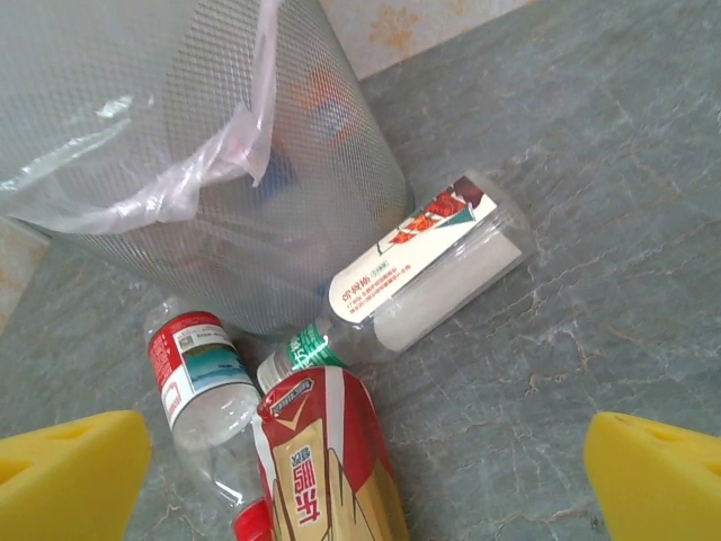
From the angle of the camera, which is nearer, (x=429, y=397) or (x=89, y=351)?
(x=429, y=397)

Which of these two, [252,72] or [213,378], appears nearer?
[252,72]

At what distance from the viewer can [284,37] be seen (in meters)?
0.224

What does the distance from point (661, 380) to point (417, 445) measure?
141 millimetres

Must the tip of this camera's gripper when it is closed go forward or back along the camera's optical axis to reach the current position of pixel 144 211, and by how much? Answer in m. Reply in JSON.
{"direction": "forward", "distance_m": 0.111}

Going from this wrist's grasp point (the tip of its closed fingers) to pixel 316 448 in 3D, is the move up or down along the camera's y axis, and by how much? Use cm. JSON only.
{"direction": "down", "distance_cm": 6.1}

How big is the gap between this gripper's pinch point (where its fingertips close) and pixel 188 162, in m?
0.156

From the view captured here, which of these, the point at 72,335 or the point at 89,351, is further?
the point at 72,335

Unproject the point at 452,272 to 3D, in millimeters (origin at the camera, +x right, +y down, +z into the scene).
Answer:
(53, 3, 268)

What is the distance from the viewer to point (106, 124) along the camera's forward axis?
176 mm

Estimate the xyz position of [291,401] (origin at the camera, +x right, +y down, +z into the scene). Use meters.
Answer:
(-0.043, 0.079, 0.258)

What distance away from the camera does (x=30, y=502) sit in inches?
2.47

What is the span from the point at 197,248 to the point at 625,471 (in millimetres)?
229

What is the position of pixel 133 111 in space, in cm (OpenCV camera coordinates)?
(-9.4, -6.3, 17.6)

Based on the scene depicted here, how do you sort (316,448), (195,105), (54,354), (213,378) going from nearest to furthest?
(195,105)
(316,448)
(213,378)
(54,354)

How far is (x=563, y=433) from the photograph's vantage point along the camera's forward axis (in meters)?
0.239

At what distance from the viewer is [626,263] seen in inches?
10.66

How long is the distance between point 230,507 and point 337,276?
0.157 meters

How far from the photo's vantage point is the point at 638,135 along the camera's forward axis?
0.314 m

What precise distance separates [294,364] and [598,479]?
0.744 feet

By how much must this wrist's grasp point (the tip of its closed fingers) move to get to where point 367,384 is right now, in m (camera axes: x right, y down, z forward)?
(0.001, 0.049, 0.220)

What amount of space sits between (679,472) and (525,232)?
222 mm

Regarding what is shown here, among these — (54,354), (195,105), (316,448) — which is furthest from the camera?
(54,354)

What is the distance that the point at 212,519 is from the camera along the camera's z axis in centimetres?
31.6

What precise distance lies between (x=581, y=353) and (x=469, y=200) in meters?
0.112

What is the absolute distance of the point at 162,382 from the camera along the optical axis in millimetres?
329

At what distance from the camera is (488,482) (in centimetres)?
24.4
